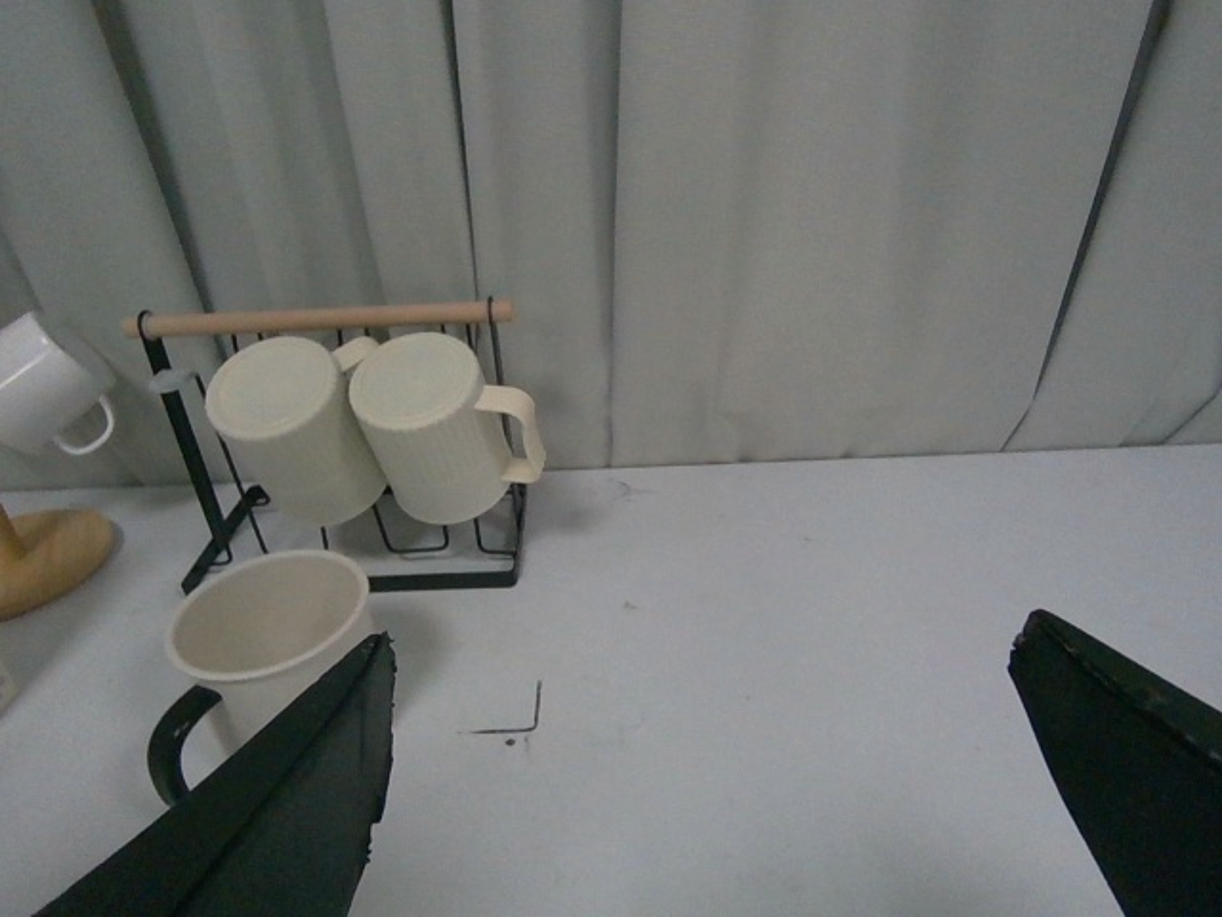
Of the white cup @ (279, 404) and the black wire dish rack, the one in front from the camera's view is the white cup.
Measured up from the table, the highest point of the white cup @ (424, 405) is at 17.1 centimetres.
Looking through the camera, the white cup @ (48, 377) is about 48.0 centimetres away.
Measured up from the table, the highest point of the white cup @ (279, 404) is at 17.3 centimetres.
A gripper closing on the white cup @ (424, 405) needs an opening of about 8.8 centimetres.
